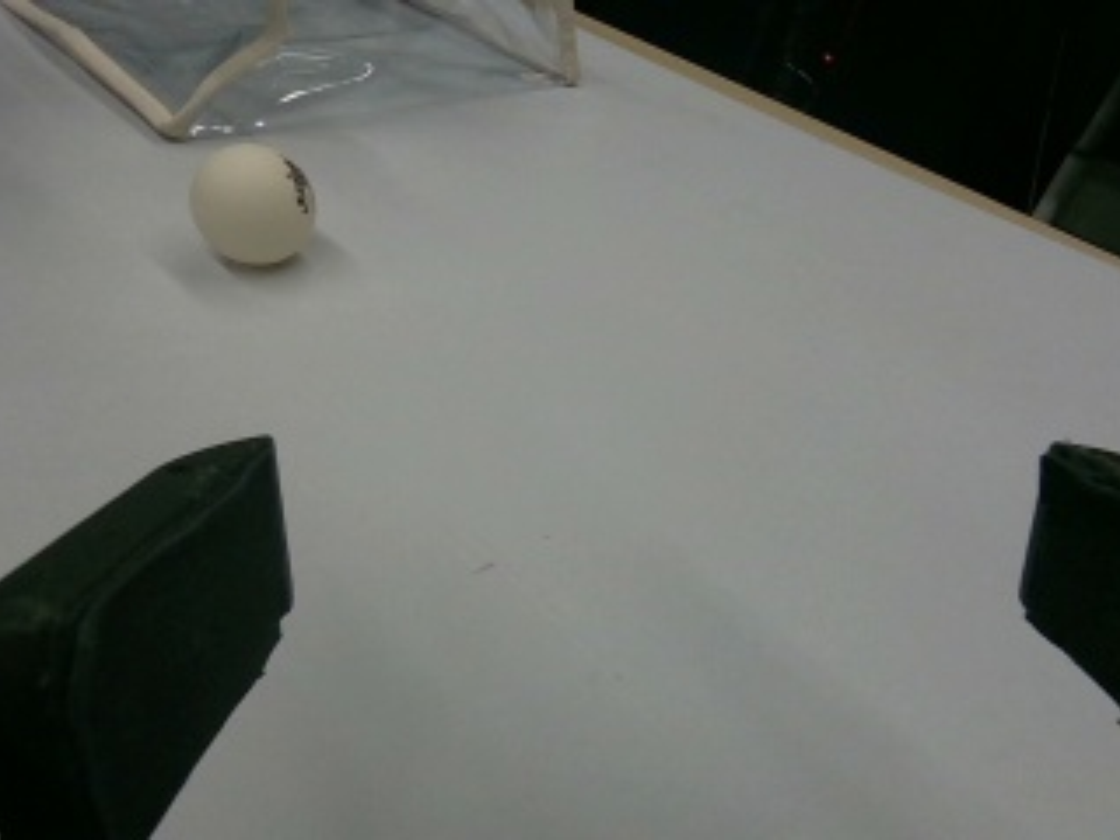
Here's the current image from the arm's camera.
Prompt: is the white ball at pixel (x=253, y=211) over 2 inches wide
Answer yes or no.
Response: no

